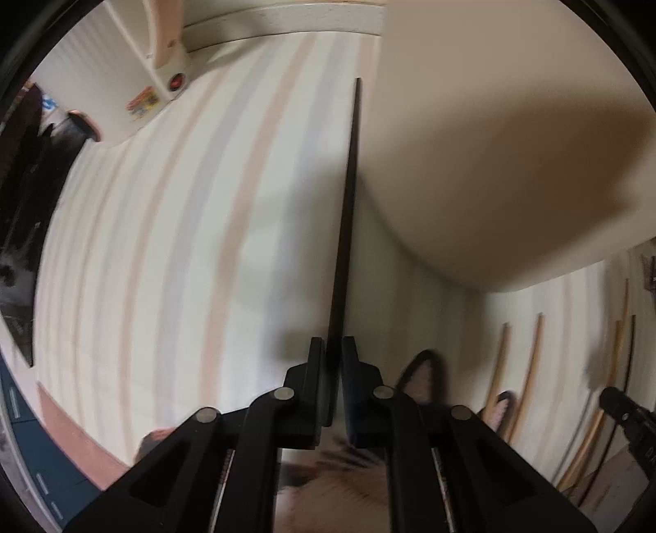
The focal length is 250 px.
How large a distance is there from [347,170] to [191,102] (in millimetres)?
169

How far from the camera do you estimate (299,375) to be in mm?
92

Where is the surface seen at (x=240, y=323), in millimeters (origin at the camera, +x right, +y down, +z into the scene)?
(-46, 24, 124)

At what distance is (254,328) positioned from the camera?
123mm

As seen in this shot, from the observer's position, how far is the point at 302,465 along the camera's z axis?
0.108m

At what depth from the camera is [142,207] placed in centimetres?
14.2

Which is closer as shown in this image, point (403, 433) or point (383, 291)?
point (403, 433)

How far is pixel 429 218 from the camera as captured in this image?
9.2 cm

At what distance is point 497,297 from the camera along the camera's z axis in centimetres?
12.0

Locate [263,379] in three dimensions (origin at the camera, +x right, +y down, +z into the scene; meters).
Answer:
(-0.033, 0.052, 0.118)

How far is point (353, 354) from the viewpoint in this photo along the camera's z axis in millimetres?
102

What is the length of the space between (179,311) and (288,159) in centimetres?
11.3

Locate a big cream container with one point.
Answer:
(499, 135)

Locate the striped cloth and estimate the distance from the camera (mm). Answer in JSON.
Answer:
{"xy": [171, 246], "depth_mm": 134}

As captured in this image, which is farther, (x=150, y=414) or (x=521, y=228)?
(x=150, y=414)

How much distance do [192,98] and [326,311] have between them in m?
0.227

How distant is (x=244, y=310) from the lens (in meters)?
0.125

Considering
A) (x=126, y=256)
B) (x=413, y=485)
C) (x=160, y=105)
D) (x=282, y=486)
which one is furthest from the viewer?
(x=160, y=105)

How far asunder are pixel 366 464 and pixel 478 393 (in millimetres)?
73

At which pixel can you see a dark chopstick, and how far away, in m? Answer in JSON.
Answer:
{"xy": [349, 212], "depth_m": 0.132}
